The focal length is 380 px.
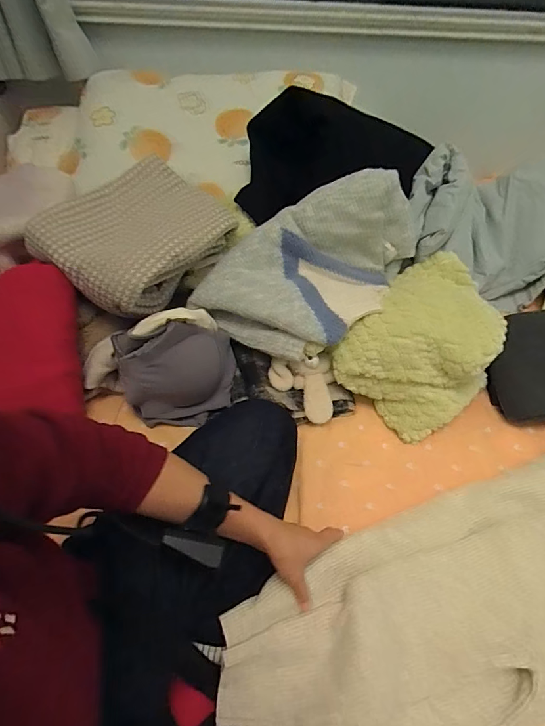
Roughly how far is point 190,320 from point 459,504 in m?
0.507

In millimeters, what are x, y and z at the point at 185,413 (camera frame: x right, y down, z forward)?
(-153, 88, 670)

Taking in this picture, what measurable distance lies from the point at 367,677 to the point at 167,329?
1.674 ft

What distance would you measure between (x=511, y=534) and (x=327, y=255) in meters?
0.544

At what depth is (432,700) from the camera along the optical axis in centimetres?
44.7

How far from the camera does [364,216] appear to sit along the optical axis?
69.8 centimetres

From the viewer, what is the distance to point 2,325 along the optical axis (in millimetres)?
601

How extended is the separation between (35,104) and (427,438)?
1.183 meters

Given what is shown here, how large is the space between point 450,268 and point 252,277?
1.336ft

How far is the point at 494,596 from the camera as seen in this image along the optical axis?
1.661ft

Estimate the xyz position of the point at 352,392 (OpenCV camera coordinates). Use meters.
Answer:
(0.147, 0.055, 0.700)

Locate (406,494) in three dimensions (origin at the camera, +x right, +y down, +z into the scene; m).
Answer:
(0.218, 0.213, 0.619)

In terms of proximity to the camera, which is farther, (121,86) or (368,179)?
(121,86)

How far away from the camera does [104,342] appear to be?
650mm

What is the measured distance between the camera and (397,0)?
1.015 meters

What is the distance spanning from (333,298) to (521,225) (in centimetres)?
49.4

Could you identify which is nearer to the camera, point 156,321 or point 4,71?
point 156,321

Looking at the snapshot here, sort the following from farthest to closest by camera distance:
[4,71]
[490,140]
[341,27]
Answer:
[490,140] > [341,27] > [4,71]

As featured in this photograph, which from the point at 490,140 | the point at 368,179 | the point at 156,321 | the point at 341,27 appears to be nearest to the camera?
the point at 156,321

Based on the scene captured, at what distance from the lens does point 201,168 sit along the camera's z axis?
87.8cm

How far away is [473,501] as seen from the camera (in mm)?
585

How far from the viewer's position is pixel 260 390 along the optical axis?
64.9cm

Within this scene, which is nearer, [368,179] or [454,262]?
[368,179]
